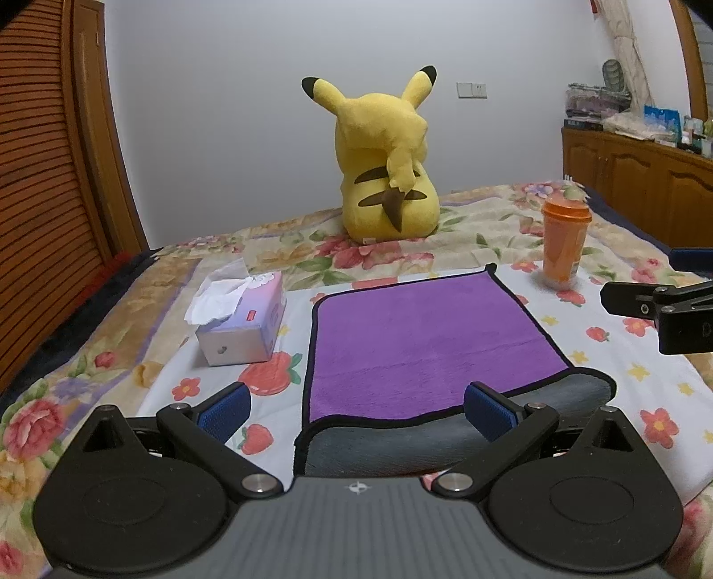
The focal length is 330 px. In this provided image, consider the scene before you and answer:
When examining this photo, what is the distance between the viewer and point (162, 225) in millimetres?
1652

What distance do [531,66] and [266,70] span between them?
1.44 m

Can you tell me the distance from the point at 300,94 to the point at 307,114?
0.383 feet

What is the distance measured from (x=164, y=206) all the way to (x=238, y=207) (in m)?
0.47

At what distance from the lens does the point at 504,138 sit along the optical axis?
1547 millimetres

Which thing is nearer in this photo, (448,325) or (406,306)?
(448,325)

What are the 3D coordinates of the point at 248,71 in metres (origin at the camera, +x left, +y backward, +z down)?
(0.561, -1.285, -1.198)

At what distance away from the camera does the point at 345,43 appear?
1.26 metres

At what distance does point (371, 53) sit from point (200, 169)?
1080 mm

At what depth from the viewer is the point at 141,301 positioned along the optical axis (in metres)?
0.60

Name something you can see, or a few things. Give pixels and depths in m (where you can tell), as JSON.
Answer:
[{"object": "purple towel", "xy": [423, 343], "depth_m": 0.389}, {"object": "lid", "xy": [567, 211], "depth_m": 0.389}, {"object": "yellow plush toy", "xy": [386, 164], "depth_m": 0.679}, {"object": "tissue box", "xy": [241, 321], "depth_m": 0.382}, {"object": "wooden cabinet", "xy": [642, 187]}, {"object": "wooden door", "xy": [44, 200]}]

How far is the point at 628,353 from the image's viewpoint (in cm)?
30.7

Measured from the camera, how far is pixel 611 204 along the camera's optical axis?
1.28 m

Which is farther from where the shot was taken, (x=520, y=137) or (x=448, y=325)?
(x=520, y=137)

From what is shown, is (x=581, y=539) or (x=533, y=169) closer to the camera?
(x=581, y=539)

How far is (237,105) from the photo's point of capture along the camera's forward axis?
1.38m

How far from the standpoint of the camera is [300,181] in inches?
63.97

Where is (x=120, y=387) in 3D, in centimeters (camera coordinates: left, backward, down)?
(35.2, -38.5, 11.5)
